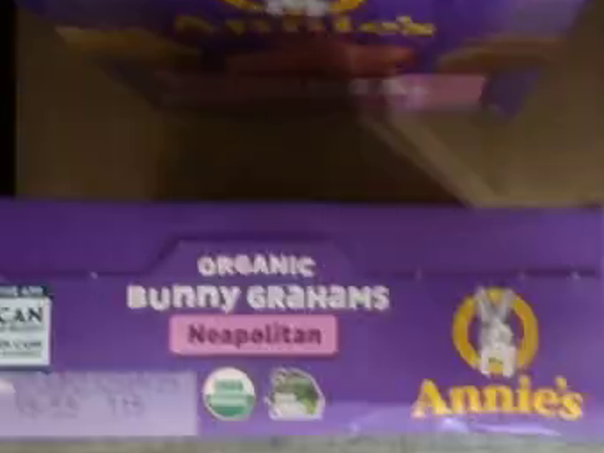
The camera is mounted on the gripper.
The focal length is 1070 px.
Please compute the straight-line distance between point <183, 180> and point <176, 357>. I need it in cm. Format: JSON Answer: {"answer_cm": 21.6}
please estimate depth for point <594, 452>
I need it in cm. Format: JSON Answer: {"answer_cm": 45.8}
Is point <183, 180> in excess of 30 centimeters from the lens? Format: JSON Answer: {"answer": true}
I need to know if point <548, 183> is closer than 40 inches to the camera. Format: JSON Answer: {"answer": true}
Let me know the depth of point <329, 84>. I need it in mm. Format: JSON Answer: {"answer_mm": 336}
